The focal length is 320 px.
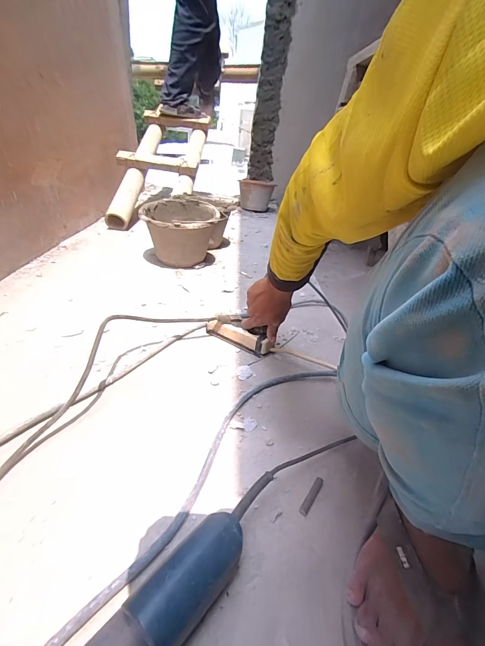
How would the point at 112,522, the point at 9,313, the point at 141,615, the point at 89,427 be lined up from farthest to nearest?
1. the point at 9,313
2. the point at 89,427
3. the point at 112,522
4. the point at 141,615

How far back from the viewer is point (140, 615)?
0.243 metres

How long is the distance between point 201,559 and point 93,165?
1.386 meters

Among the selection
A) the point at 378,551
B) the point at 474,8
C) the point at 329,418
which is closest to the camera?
the point at 474,8

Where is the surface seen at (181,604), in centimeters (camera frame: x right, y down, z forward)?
(-5.0, 23.1, 25.6)

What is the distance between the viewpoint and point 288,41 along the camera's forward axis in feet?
5.340

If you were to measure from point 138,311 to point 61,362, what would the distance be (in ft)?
0.724

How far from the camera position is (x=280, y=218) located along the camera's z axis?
402mm

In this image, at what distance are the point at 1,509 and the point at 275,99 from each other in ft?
6.597

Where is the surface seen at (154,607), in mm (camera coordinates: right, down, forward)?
(-70, 226, 247)

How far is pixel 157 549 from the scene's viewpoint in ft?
1.069

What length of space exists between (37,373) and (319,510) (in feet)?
1.617

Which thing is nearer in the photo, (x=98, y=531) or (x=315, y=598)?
(x=315, y=598)

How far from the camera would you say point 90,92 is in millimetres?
1187

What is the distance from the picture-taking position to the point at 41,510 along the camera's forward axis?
35.7 cm

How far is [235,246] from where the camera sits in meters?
1.246

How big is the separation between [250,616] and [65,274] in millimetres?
835

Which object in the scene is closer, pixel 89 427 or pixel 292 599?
pixel 292 599

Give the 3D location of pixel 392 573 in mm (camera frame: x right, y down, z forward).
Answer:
(145, 242, 304)

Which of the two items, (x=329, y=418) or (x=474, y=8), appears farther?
(x=329, y=418)

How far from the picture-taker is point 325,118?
1974 millimetres

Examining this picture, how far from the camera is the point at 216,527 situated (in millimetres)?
309

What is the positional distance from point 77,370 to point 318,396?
428 mm
